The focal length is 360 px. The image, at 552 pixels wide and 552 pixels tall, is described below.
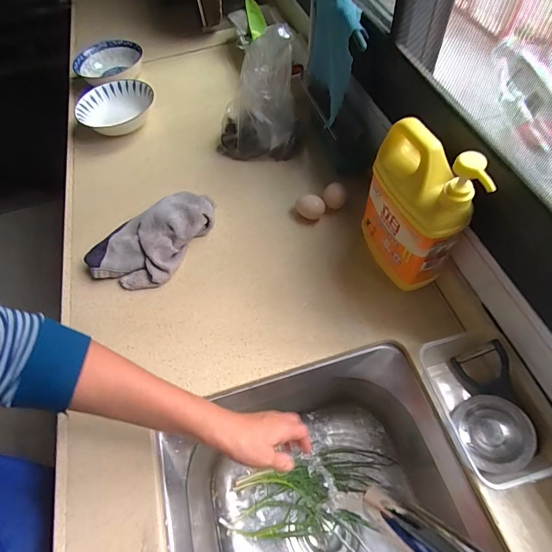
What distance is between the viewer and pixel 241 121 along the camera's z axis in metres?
0.746

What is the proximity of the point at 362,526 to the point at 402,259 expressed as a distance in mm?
415

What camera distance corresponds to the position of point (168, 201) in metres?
0.663

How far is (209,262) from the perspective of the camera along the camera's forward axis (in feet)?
2.103

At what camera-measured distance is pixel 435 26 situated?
51.8 centimetres

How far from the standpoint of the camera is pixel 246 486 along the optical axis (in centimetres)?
60.0

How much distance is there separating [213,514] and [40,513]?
0.245m

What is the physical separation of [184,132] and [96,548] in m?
0.754

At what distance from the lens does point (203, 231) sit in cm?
65.6

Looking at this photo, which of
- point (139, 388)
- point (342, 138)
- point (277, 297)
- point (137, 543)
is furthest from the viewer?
point (342, 138)

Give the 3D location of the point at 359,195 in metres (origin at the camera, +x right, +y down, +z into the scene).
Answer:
(0.153, -0.148, 0.668)

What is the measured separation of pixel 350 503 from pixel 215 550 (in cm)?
21.4

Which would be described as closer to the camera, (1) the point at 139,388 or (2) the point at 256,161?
(1) the point at 139,388

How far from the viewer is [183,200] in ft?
2.162

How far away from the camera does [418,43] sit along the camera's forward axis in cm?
53.7

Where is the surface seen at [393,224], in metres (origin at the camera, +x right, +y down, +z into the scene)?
(0.161, -0.070, 0.498)

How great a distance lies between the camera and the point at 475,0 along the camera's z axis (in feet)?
2.386

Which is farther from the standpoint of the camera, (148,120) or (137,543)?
(148,120)

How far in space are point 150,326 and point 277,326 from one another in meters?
0.203

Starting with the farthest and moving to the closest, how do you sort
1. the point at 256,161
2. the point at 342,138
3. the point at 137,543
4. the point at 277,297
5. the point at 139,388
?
the point at 256,161 → the point at 342,138 → the point at 277,297 → the point at 137,543 → the point at 139,388

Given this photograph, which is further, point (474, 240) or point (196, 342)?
point (196, 342)

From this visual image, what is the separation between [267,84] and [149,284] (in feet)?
1.326

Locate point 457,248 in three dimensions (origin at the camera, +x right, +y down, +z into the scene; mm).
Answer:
(259, -39, 517)
